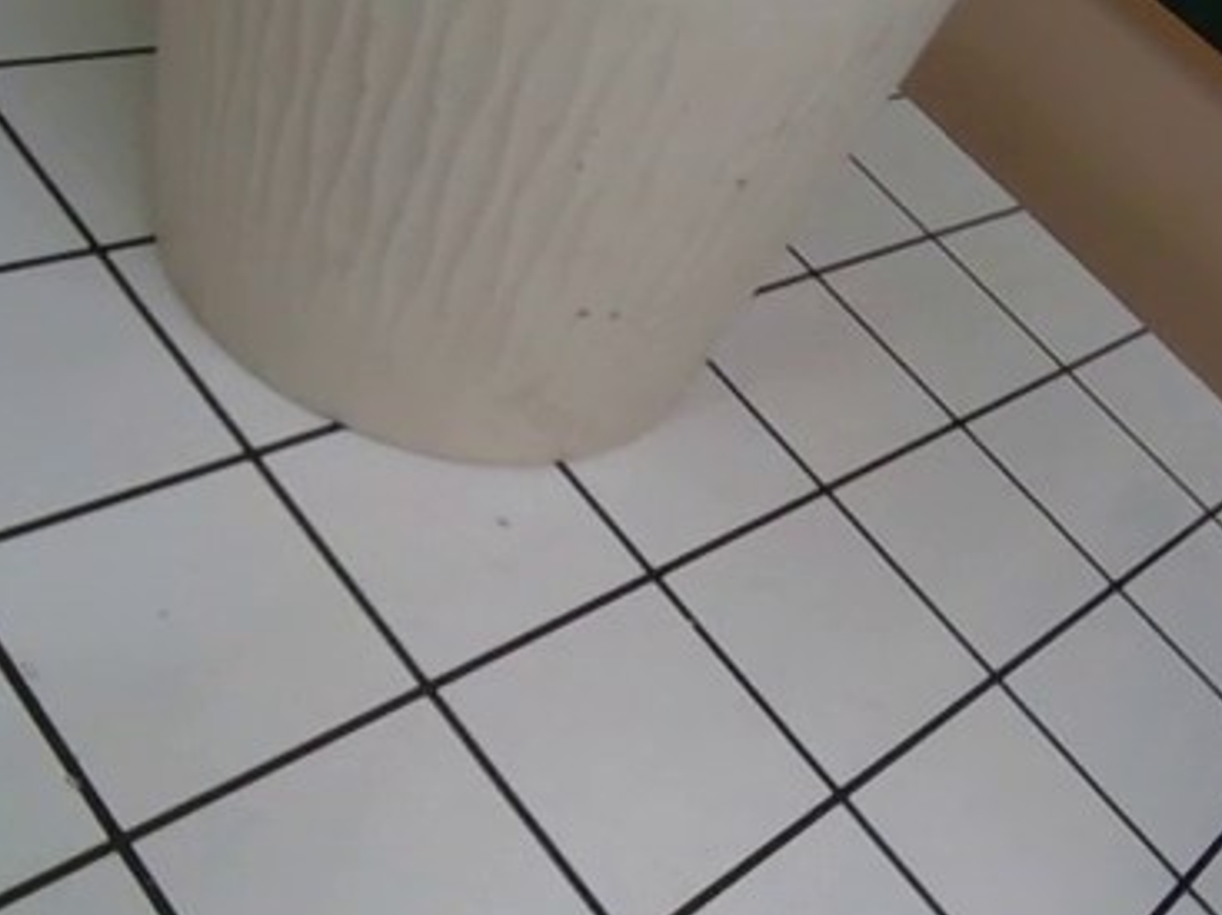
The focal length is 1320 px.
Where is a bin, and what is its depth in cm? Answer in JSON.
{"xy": [527, 54], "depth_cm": 32.7}
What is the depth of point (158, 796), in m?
0.348
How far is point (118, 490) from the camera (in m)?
0.398
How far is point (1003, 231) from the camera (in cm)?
71.9
